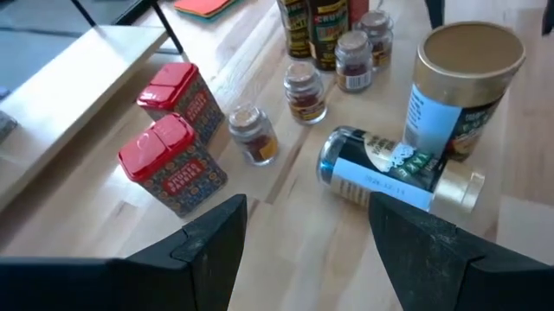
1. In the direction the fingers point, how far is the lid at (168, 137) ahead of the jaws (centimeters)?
13.2
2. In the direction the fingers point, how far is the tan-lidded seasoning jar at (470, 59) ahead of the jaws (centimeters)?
8.8
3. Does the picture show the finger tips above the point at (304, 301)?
yes
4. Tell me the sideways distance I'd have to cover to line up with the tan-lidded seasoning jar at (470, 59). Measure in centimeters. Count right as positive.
10.9
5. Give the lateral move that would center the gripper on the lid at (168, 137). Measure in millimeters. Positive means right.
-105
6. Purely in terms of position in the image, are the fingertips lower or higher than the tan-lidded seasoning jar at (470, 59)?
lower
